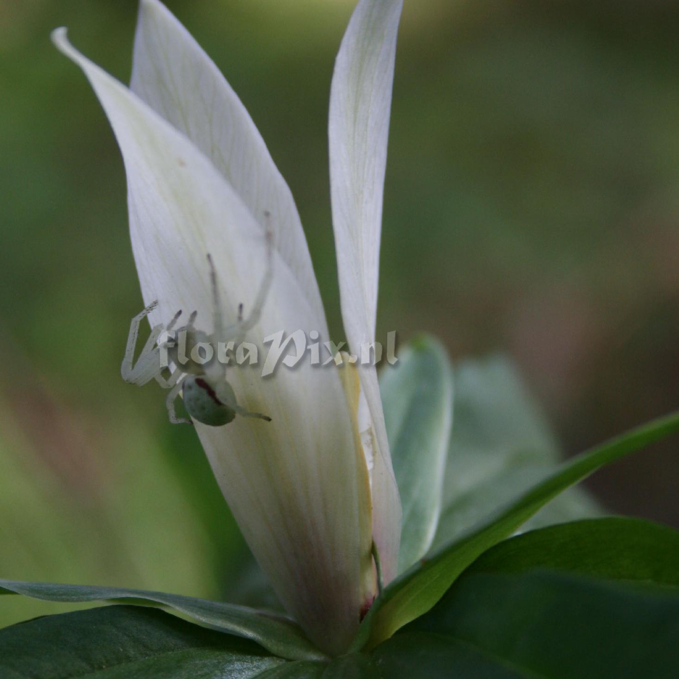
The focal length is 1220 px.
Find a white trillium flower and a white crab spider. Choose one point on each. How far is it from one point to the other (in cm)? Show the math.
White trillium flower: pixel (220, 211), depth: about 9.0 cm
White crab spider: pixel (192, 373), depth: about 10.1 cm
Gap across the image: about 1.2 cm
Depth gap = 10.1 - 9.0 = 1.1 cm
Distance = sqrt(gap across the image^2 + depth gap^2) = sqrt(1.2^2 + 1.1^2) = 1.6 cm
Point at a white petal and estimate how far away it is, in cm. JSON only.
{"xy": [366, 207], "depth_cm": 9.7}
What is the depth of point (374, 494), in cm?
9.9
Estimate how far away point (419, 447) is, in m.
0.122
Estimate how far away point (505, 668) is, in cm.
8.2
